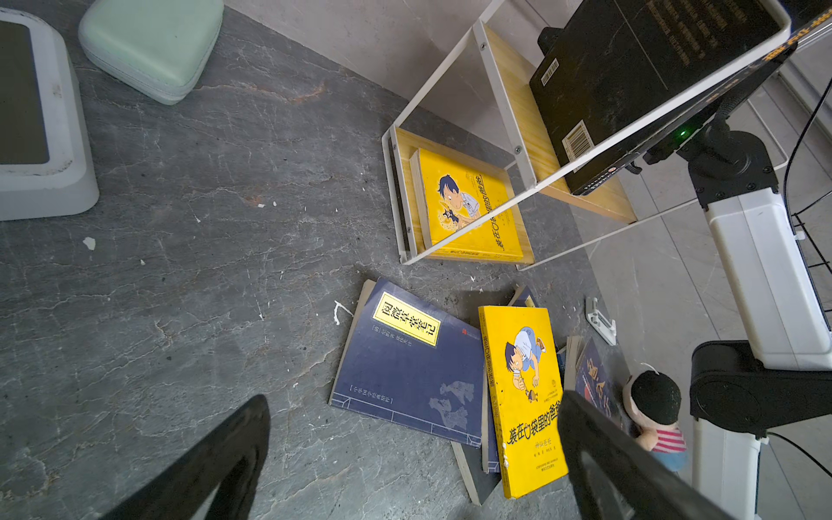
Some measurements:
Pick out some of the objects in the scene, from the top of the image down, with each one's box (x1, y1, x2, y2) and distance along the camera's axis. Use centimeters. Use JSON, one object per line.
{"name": "mint green case", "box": [79, 0, 224, 105], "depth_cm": 26.7}
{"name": "white metal shelf rack", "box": [382, 0, 790, 265], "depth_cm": 27.3}
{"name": "yellow book", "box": [410, 149, 523, 261], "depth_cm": 44.1}
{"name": "dark blue book", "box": [329, 279, 484, 447], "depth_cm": 33.4}
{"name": "dark blue book", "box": [482, 286, 539, 473], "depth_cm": 50.7}
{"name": "white plastic clip", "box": [585, 298, 617, 346], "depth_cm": 70.3}
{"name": "yellow book", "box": [479, 306, 568, 498], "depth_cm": 40.7}
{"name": "dark blue book", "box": [575, 338, 622, 428], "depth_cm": 51.3}
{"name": "doll with black hair", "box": [623, 370, 687, 472], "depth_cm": 59.6}
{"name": "black book", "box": [452, 442, 501, 506], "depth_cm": 33.9}

